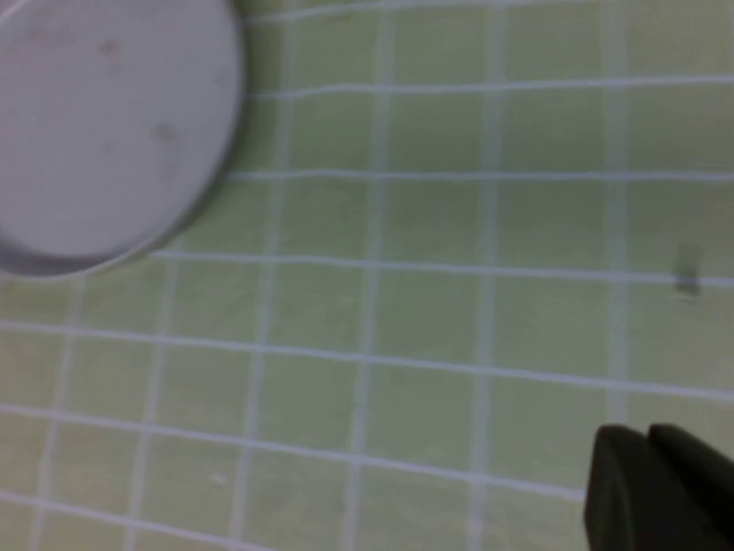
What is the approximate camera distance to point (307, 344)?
29.8cm

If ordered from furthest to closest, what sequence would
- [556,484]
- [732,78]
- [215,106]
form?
1. [215,106]
2. [732,78]
3. [556,484]

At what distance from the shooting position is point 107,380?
323 millimetres

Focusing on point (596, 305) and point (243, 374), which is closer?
point (596, 305)

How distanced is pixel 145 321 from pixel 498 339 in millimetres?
162

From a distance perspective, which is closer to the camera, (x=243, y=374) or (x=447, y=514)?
(x=447, y=514)

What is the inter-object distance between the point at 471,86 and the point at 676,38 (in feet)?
0.276

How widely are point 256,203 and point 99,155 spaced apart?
94 millimetres

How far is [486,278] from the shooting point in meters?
0.284

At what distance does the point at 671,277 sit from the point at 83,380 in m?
0.259

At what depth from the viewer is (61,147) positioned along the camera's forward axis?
36.2 centimetres

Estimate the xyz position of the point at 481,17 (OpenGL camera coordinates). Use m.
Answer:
(0.052, 0.123, -0.314)

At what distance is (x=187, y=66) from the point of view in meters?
0.352

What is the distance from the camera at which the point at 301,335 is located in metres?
0.300

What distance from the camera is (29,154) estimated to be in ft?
1.204

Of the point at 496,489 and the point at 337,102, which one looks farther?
the point at 337,102

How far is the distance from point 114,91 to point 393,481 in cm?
24.2

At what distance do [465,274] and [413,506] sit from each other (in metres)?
0.094

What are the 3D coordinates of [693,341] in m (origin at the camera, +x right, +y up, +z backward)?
(0.120, -0.018, -0.257)

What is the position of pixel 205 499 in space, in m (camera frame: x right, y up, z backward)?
(-0.067, -0.088, -0.295)

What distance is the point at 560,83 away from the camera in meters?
0.297

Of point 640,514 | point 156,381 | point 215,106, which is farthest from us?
point 215,106

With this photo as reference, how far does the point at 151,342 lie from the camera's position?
0.321m
